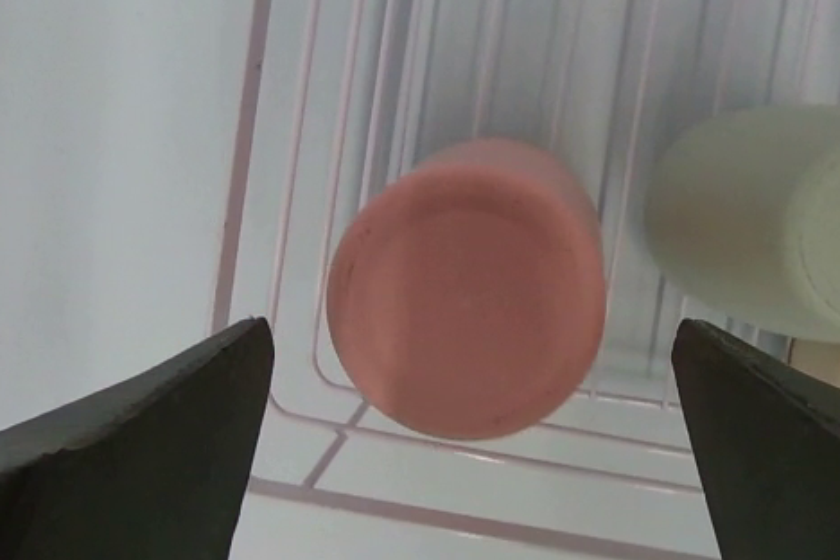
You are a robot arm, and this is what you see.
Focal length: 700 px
Splitting the picture with one vertical line so the salmon cup located at x=465, y=288 and the pale green cup located at x=819, y=225 land on different sides, which side gets the pale green cup located at x=819, y=225: right or left?
Right
Tap the salmon cup located at x=465, y=288 on its right side, camera view. Does the salmon cup located at x=465, y=288 end up closer or farther, relative to the pale green cup located at x=819, y=225?
Farther
